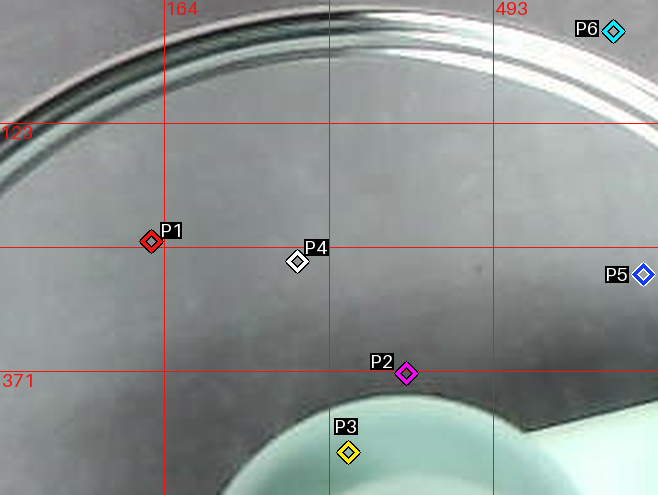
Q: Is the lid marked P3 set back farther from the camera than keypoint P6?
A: no
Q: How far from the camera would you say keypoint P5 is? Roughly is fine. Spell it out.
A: forty-eight centimetres
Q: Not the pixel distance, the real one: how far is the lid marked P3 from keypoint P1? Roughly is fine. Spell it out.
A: thirty-four centimetres
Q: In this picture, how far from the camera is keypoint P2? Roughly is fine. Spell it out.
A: forty-seven centimetres
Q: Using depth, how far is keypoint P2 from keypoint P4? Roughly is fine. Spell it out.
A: six centimetres
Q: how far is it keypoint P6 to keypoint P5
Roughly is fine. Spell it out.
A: twelve centimetres
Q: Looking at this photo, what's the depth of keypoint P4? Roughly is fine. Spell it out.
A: forty-seven centimetres
